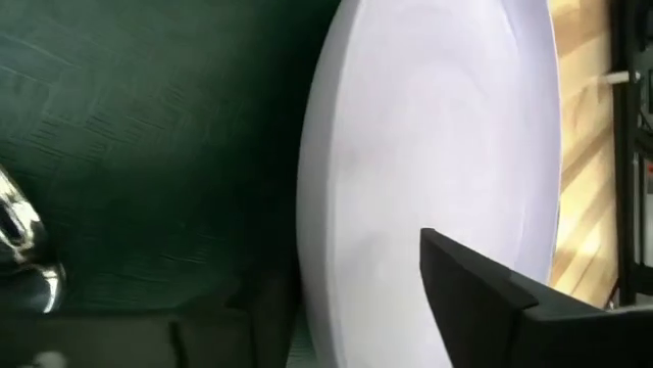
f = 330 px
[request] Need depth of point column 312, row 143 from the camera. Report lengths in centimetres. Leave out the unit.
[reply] 8.6
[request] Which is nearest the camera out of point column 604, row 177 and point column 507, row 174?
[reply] point column 507, row 174
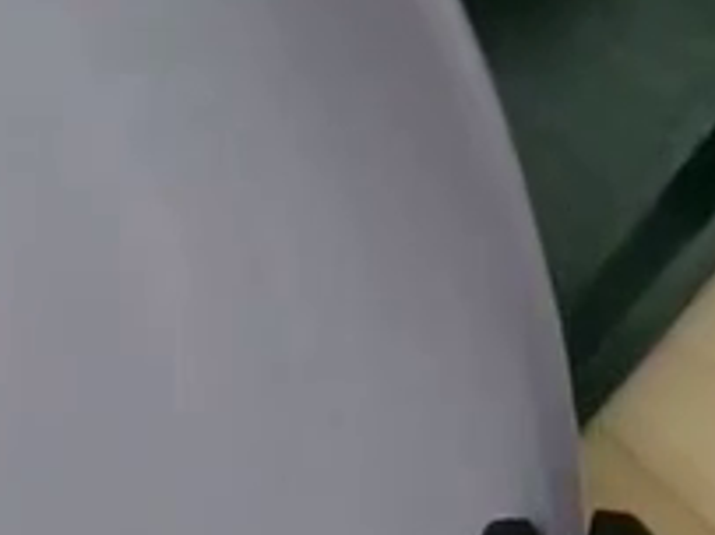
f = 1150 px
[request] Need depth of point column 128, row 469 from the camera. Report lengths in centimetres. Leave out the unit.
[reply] 15.1
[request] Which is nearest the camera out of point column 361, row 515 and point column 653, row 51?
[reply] point column 361, row 515
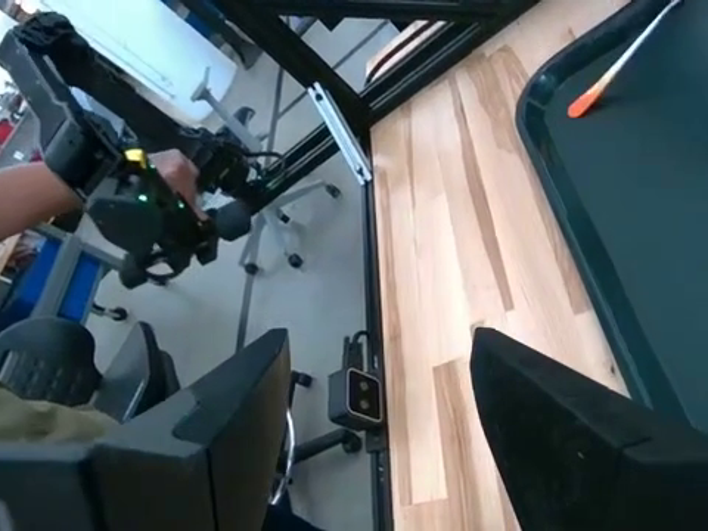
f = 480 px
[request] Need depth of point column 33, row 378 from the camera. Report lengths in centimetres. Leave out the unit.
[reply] 151.9
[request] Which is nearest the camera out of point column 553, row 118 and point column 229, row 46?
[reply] point column 553, row 118
